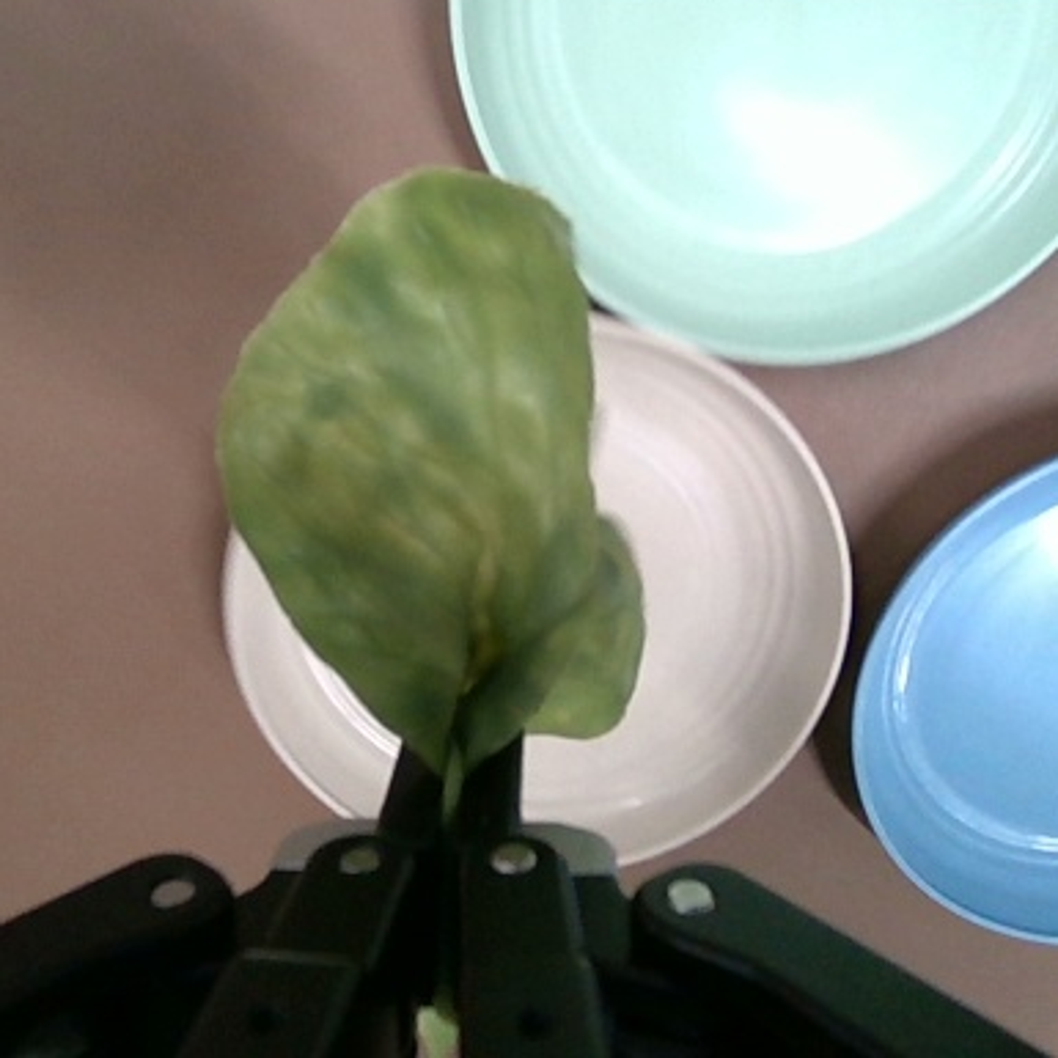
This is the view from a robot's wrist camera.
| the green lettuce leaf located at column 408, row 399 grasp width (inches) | 1.8 |
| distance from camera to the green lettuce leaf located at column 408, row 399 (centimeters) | 12.6 |
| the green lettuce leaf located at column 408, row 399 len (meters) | 0.072 |
